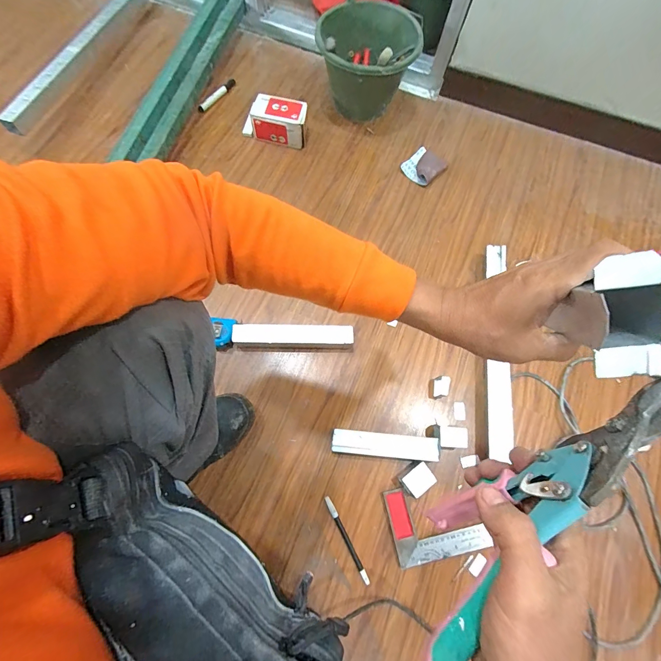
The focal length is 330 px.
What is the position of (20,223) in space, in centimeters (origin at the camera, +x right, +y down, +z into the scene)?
(-15.3, -5.3, 16.3)

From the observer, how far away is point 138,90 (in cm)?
90.2

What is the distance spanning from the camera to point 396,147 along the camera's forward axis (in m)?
0.88

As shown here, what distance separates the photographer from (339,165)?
0.86 m

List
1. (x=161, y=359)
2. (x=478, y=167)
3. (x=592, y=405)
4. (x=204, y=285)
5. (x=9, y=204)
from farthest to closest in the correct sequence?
(x=478, y=167), (x=592, y=405), (x=204, y=285), (x=161, y=359), (x=9, y=204)

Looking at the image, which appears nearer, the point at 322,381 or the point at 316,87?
the point at 322,381

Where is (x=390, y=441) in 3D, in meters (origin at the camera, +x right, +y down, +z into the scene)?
(0.110, 0.202, 0.607)

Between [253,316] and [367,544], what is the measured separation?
48.2 cm

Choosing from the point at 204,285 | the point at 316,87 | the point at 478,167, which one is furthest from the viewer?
the point at 316,87

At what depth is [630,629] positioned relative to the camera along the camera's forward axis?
54.1 centimetres

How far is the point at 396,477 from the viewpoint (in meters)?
0.61

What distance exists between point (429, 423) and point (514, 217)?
527 millimetres

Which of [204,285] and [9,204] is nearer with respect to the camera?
[9,204]

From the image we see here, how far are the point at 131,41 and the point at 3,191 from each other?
42.89 inches

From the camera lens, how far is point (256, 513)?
22.56 inches

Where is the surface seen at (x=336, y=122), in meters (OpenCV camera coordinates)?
(0.017, -0.566, 0.903)

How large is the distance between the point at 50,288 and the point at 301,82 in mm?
1052

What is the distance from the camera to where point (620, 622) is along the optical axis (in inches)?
21.53

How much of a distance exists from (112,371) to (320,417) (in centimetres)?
46.1

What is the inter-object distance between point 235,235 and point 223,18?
106.0cm

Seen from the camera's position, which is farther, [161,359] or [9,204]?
[161,359]

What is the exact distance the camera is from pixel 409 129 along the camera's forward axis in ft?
2.94

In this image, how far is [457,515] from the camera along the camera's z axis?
0.992ft
